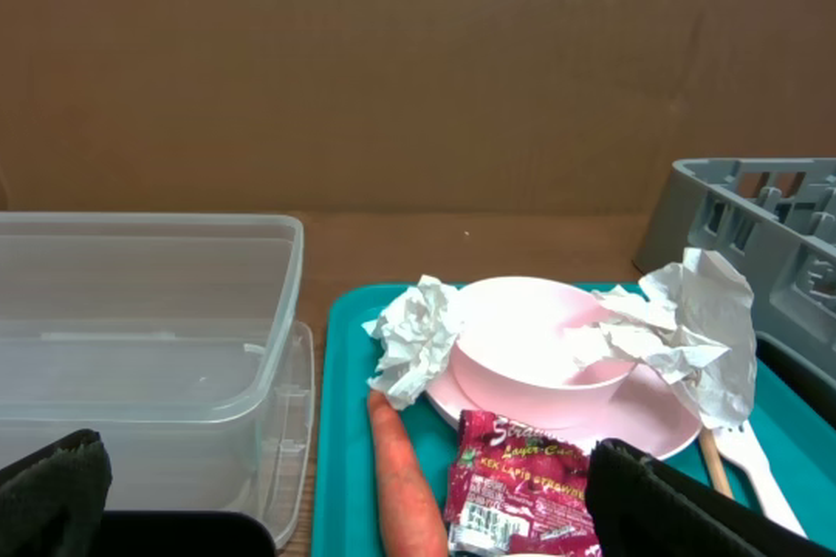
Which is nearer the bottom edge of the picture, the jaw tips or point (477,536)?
Point (477,536).
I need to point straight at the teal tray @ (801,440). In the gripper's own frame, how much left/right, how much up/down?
Right by 27.1 cm, down by 14.5 cm.
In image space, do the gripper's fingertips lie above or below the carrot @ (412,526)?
Above.
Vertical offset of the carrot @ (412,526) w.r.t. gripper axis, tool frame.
Down by 12.7 cm.
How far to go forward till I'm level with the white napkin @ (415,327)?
18.3 cm.
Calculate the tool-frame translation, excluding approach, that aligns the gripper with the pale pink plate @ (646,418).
Right by 18.4 cm, down by 14.0 cm.
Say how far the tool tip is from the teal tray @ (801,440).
34.5 cm.
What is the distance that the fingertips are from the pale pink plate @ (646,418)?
28.6 cm.
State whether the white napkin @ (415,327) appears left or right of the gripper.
Right.
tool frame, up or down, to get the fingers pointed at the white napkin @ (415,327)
Down.
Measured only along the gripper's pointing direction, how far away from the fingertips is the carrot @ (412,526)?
8.3 cm.
